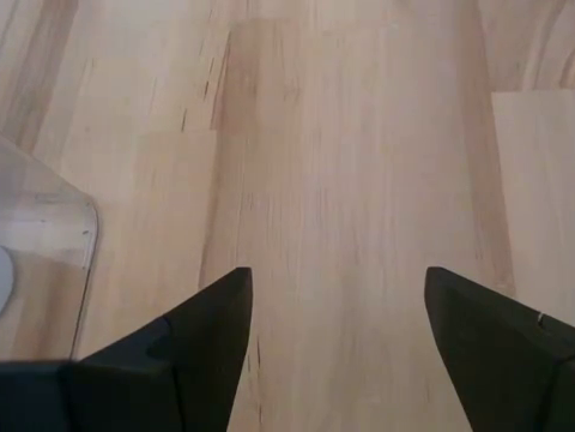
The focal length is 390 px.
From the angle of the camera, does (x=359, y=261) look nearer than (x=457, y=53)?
Yes

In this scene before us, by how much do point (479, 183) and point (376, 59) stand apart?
8.7cm

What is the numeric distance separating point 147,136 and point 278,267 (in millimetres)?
108

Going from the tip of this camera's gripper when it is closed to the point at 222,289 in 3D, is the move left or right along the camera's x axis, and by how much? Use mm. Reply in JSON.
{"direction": "left", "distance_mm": 30}

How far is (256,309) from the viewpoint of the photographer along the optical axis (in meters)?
0.178

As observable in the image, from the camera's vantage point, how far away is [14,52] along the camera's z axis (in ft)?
0.868

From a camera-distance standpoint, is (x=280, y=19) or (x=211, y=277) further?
(x=280, y=19)

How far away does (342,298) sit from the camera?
0.172 meters

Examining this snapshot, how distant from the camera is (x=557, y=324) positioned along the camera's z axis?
0.068m

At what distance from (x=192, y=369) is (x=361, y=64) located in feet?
0.618

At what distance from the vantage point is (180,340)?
65mm

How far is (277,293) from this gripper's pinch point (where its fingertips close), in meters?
0.074

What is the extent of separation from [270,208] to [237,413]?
0.093 m

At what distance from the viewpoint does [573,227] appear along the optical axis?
6.35 inches

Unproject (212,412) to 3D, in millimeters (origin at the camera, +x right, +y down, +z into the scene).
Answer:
(-14, 38, 75)

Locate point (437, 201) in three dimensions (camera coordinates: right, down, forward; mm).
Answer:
(70, -7, 177)

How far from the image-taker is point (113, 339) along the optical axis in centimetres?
18.7

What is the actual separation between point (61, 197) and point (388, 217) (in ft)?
0.580

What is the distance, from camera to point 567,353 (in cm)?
5.8

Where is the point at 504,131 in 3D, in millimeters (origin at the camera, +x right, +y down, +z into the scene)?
(104, -41, 181)

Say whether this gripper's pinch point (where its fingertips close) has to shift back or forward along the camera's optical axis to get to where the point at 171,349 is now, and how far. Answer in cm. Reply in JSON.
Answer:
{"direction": "back", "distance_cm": 4.6}

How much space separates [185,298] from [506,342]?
0.148 m

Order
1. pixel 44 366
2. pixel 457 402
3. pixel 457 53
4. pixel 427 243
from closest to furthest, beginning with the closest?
1. pixel 44 366
2. pixel 457 402
3. pixel 427 243
4. pixel 457 53

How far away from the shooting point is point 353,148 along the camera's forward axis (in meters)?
0.194

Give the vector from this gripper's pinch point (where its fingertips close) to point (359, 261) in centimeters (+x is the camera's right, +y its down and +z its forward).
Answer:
(1.8, 0.0, 6.7)

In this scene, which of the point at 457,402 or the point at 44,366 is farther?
the point at 457,402

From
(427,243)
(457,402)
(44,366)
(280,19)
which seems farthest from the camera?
(280,19)
